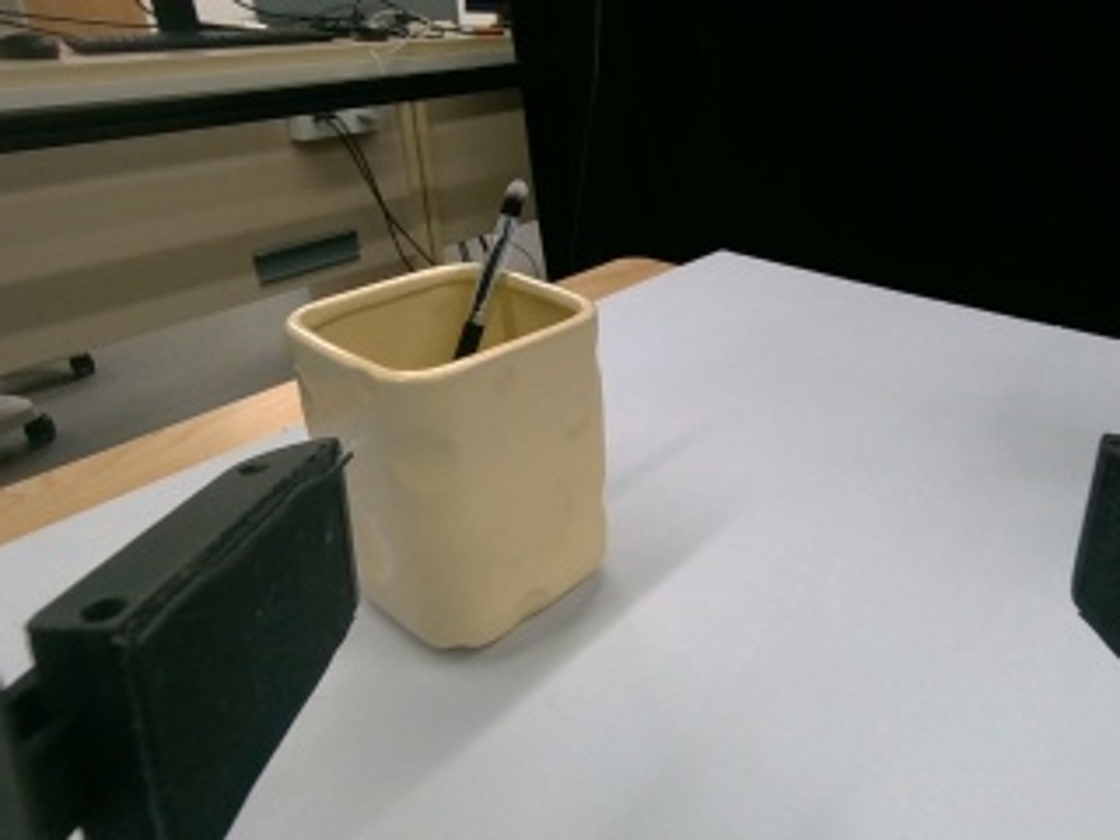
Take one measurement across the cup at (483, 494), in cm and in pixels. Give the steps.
Real size ≈ 13.3 cm
Edges: (427, 269), (516, 626)
Size in pixels = √((516 − 427)² + (626 − 269)²) = 368 px
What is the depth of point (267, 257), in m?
1.419
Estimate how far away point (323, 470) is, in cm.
8.6
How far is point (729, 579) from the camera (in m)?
0.296
